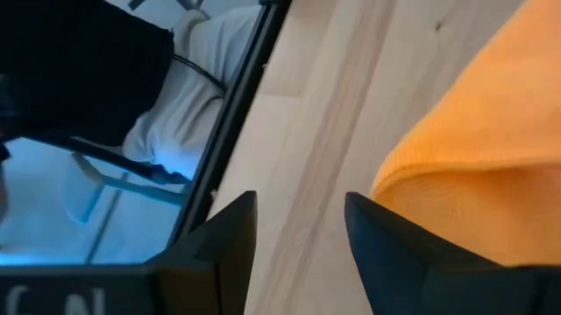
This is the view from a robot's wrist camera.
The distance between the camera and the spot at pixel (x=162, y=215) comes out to 131 cm.
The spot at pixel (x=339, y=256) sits 16 cm from the camera.
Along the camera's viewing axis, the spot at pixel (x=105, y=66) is 61 cm out.
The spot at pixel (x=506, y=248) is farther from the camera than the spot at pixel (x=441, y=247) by 6 cm.
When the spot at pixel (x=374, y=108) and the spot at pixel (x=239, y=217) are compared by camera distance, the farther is the spot at pixel (x=374, y=108).
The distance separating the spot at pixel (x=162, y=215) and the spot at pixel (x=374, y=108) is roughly 132 cm.
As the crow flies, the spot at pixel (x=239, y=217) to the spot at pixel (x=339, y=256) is 10 cm.
